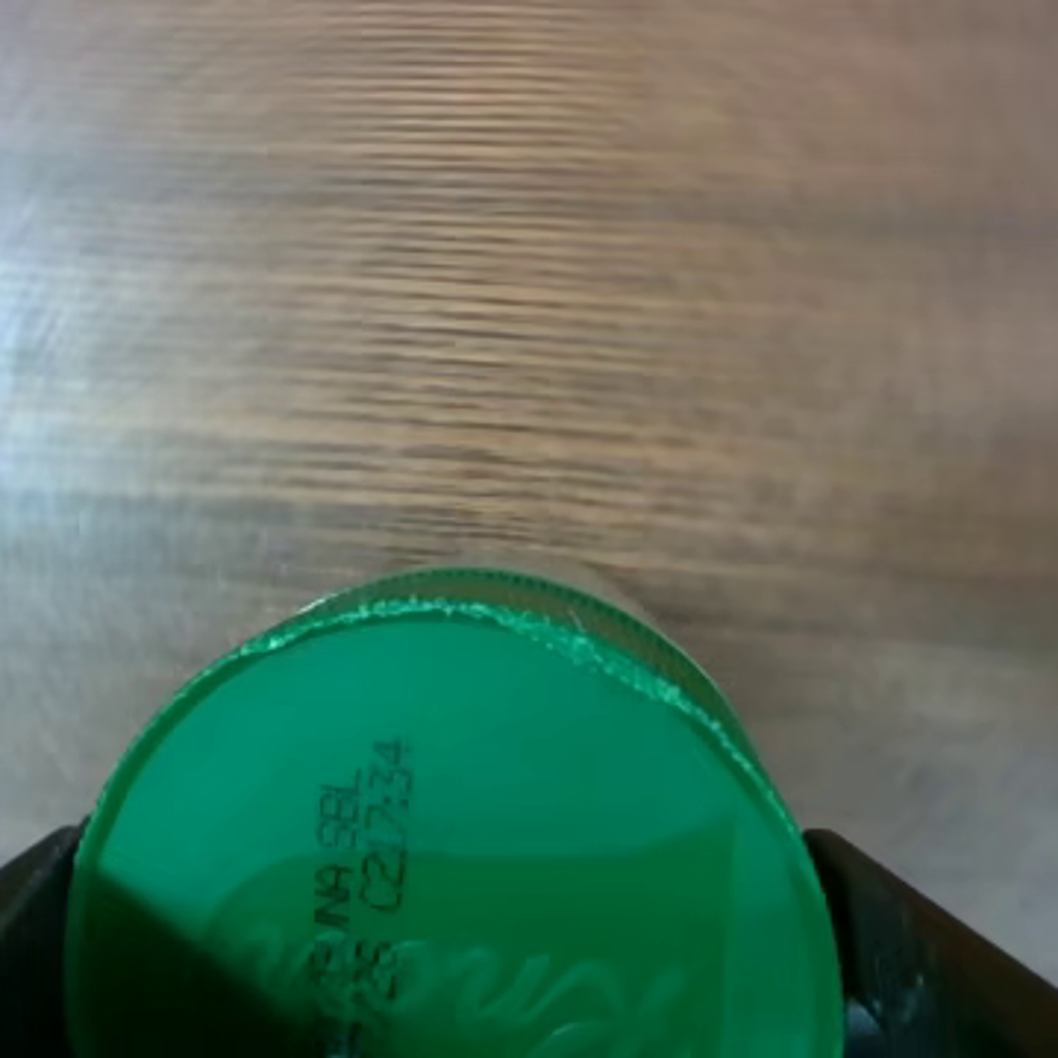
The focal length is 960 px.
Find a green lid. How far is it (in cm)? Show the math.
Pixel: (445, 853)
Endpoints: (95, 814), (786, 814)
Span in the image = 786 − 95 = 691 px
True span ≈ 5.5 cm
Depth = focal length × true span ÷ span in the image = 960 × 5.5 ÷ 691 = 7.6 cm
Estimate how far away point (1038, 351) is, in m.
0.159
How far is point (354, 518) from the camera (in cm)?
16.5
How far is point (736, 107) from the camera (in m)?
0.162
